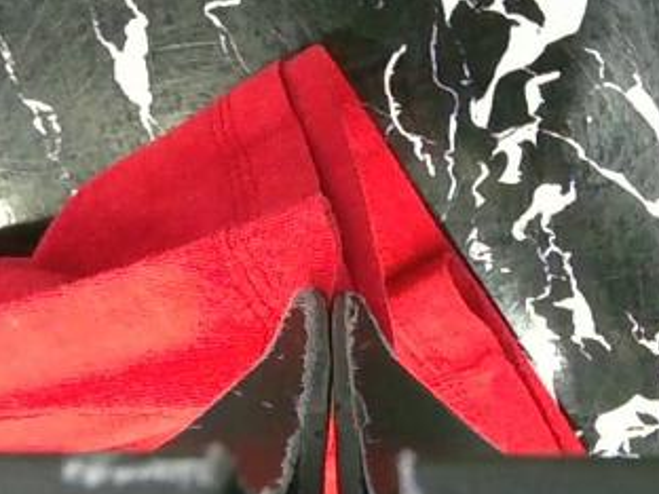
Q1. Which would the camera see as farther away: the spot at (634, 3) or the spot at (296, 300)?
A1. The spot at (634, 3)

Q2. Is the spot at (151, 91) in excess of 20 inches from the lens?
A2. No

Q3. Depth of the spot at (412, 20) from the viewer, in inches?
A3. Approx. 9.5 inches

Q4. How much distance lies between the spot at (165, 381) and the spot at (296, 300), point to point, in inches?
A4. Approx. 3.9 inches

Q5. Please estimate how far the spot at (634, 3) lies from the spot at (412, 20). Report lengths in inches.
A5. Approx. 2.5 inches

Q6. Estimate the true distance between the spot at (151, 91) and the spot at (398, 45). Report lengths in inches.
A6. Approx. 3.2 inches

